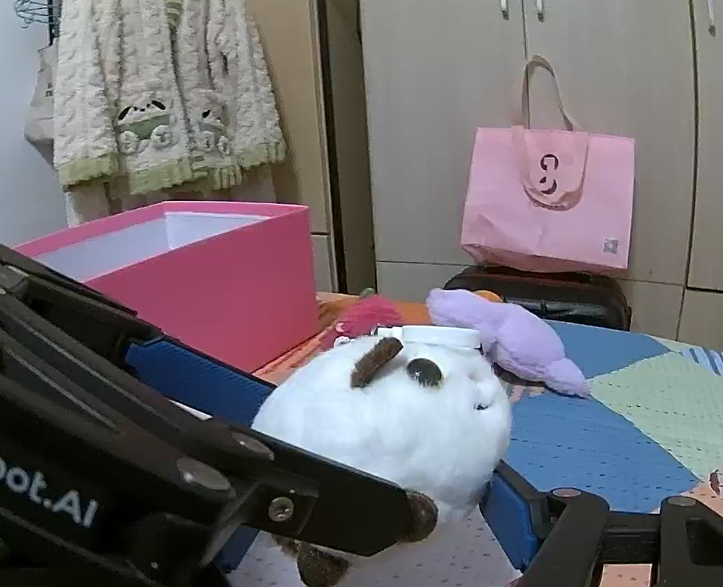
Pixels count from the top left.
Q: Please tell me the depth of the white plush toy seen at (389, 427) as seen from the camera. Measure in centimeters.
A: About 11.6 cm
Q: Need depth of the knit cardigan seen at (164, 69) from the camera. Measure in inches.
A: About 39.0 in
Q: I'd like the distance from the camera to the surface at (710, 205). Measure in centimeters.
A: About 88.1 cm
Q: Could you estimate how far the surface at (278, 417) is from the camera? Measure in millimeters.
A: About 126 mm
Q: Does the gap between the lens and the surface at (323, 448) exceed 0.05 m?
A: Yes
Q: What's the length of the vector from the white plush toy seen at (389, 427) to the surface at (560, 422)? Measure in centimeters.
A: About 21.9 cm
